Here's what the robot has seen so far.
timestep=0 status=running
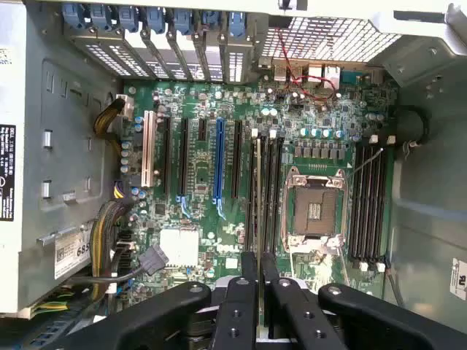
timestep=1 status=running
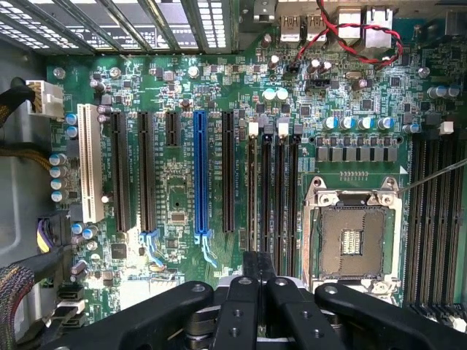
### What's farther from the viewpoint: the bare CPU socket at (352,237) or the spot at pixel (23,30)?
The bare CPU socket at (352,237).

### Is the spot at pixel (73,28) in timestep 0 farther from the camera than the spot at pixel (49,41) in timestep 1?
Yes.

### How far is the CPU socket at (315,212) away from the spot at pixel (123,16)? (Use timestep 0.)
27.1 centimeters.

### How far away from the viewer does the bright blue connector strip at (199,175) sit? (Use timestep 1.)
21.2 centimeters.

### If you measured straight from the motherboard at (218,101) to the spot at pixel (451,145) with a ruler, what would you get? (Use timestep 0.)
23.6 centimeters.

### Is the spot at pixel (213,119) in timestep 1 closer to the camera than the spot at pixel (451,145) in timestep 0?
Yes.

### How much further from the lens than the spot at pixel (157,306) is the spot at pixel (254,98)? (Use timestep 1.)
12.2 centimeters.

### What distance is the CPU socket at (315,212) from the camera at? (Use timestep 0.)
33.8 centimeters.

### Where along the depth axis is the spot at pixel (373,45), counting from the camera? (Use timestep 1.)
18.1 centimeters.

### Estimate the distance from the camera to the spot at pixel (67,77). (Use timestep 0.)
23.4 centimeters.

